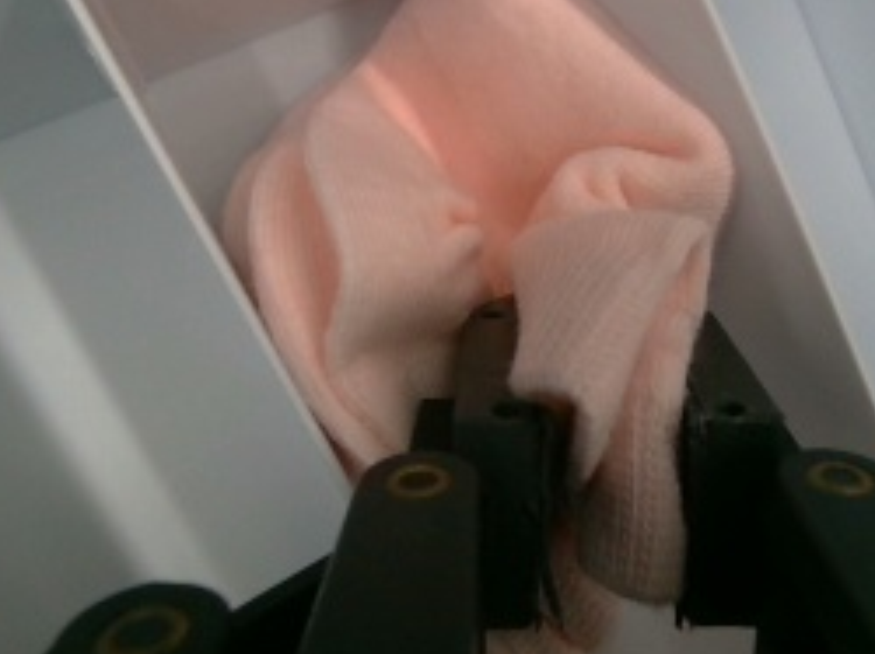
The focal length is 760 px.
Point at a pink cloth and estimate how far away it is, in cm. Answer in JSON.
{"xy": [502, 166], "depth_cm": 8.8}
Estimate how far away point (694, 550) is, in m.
0.07
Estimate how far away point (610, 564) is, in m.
0.07
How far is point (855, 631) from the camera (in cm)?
5.2
